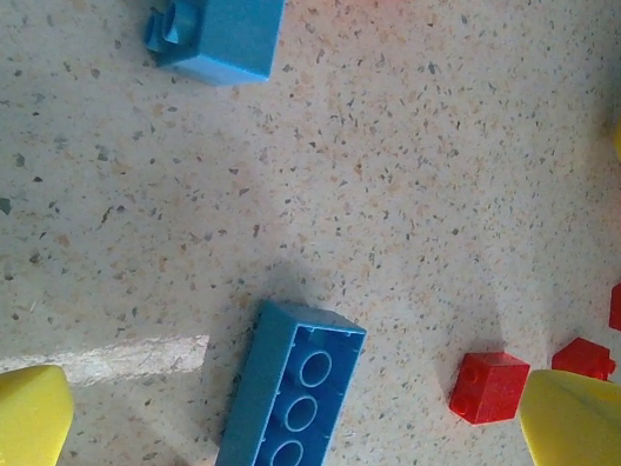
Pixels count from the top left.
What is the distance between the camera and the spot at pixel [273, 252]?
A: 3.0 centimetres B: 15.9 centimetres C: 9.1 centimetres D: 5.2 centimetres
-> B
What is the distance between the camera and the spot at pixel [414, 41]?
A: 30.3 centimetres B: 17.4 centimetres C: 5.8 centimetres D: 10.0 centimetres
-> B
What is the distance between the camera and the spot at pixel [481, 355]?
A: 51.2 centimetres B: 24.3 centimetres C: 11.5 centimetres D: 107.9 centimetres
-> B
